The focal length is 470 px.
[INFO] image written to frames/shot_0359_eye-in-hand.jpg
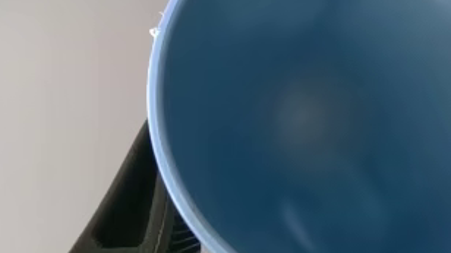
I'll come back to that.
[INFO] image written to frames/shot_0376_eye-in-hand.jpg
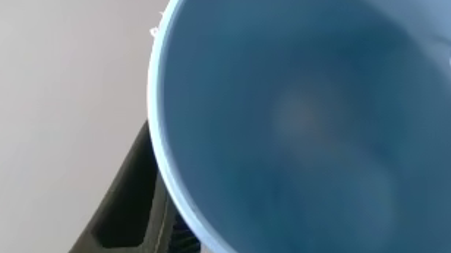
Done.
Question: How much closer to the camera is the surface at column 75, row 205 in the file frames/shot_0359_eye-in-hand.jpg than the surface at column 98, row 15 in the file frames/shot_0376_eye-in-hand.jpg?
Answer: 6.1 centimeters

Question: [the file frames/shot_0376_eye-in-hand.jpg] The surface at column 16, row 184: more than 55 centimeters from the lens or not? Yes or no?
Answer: no

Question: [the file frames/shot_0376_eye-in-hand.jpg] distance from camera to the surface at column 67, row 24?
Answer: 38.6 centimeters

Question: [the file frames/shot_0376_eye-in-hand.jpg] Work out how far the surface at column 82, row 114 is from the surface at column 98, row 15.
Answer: 8.5 centimeters

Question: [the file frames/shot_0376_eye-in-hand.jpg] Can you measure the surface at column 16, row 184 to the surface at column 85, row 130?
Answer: 5.9 centimeters

